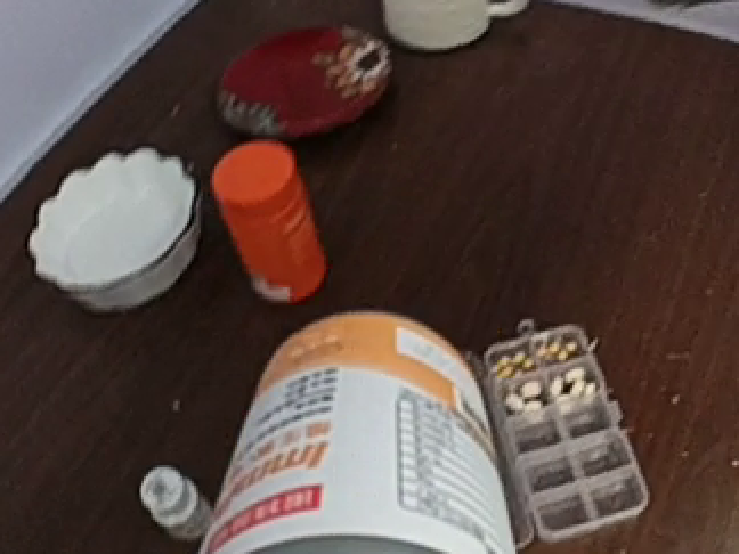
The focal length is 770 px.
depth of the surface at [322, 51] That's 68.9 centimetres.
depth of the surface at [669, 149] That's 56.9 centimetres.
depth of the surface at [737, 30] That's 67.4 centimetres.
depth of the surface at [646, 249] That's 51.5 centimetres.
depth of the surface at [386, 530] That's 9.2 centimetres.
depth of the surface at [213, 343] That's 52.0 centimetres.
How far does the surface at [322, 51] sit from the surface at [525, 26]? I get 19.3 centimetres.
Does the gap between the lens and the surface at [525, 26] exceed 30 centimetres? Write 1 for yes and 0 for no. 1
